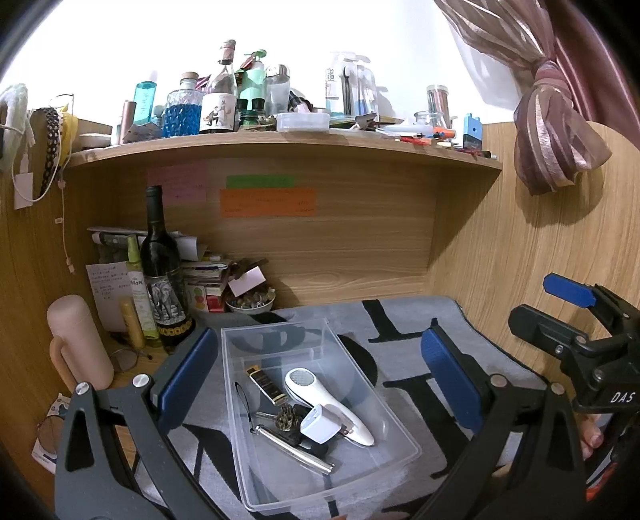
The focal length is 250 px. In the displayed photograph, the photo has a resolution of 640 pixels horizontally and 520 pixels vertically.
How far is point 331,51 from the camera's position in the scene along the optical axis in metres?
0.385

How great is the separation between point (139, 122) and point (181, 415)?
1.509 feet

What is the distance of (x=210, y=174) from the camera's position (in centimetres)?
46.4

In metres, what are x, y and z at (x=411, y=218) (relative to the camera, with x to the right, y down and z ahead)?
(0.232, -0.102, 0.590)

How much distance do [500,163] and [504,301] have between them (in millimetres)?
265

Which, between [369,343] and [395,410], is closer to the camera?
[395,410]

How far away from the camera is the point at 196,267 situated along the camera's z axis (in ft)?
1.372

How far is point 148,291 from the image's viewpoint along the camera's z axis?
322 mm

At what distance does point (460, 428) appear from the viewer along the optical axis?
0.231 m

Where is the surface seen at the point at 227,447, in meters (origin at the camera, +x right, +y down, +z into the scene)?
(-0.110, 0.225, 0.214)

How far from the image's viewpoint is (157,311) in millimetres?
330

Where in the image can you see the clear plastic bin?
[391,418]

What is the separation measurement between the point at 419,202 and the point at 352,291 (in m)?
0.288

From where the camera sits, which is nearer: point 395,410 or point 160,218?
point 395,410

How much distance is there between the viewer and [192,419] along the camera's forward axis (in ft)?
0.796

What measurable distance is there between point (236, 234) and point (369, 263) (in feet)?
1.076

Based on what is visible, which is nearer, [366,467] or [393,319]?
[366,467]

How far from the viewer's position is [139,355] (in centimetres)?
34.3
